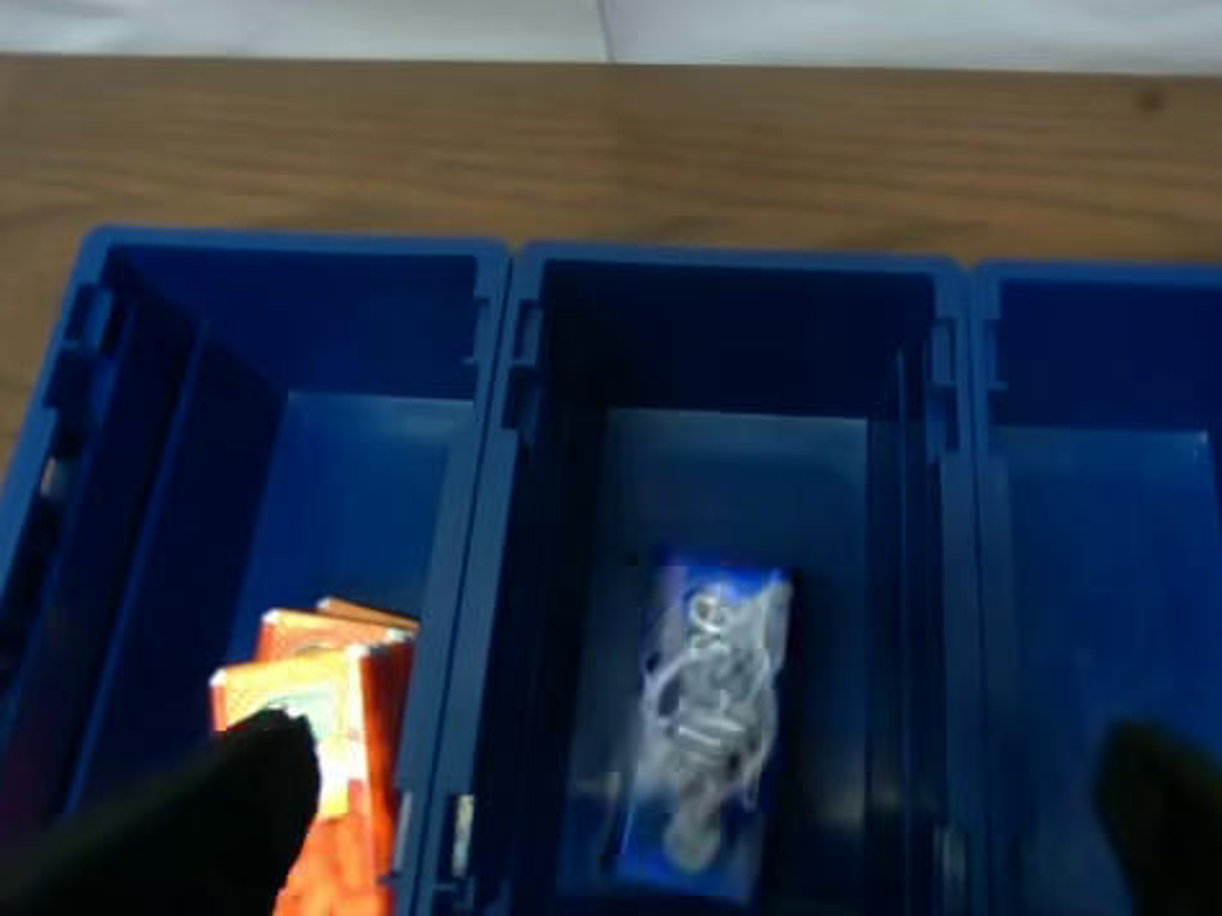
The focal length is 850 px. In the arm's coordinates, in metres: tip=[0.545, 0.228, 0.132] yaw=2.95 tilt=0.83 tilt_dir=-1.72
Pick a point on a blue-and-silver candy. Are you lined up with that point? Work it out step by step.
Blue-and-silver candy: pixel (716, 665)
Spot straight below the gripper: (736, 735)
Offset right in the picture ≈ -0.005 m
Offset up in the picture ≈ 0.017 m
Picture right, in the arm's axes = (cos(yaw), sin(yaw)) = (cos(2.95), sin(2.95)) = (-0.982, 0.190)
Picture up, in the arm's axes = (-sin(yaw), cos(yaw)) = (-0.190, -0.982)
Move = offset right × picture right + offset up × picture up = -0.005 × (-0.982, 0.190) + 0.017 × (-0.190, -0.982) = (0.002, -0.018) m
New position = tip + move = (0.545, 0.228) + (0.002, -0.018) = (0.547, 0.210) m
Length of the move = √(0.002² + (-0.018)²) = 0.018 m
Lined up (within 0.02 m)? 0.018 < 0.02, so yes
